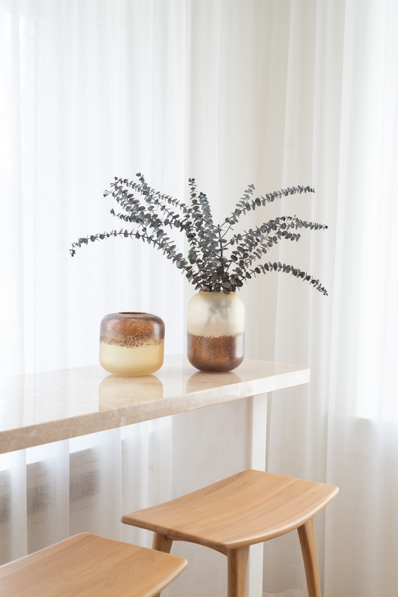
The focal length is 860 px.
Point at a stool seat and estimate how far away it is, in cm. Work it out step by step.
Position in the image: (238, 511)
Edges: (123, 521), (338, 491)
Apparent span = sqrt((338 - 123)^2 + (521 - 491)^2) = 217 px
Real span ≈ 49.7 cm
Depth = focal length * real span / apparent span = 860 * 49.7 / 217 = 197.0 cm
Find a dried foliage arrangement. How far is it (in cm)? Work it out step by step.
Position in the image: (207, 235)
Edges: (111, 212), (325, 291)
Apparent span = sqrt((325 - 111)^2 + (291 - 212)^2) = 228 px
Real span ≈ 58.8 cm
Depth = focal length * real span / apparent span = 860 * 58.8 / 228 = 221.8 cm
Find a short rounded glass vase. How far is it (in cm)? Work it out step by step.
Position in the image: (216, 331)
Edges: (214, 372), (216, 292)
Apparent span = sqrt((216 - 214)^2 + (372 - 292)^2) = 80 px
Real span ≈ 20.3 cm
Depth = focal length * real span / apparent span = 860 * 20.3 / 80 = 218.2 cm
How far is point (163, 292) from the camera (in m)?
2.90
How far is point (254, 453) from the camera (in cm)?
231.7
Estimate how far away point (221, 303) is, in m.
2.19
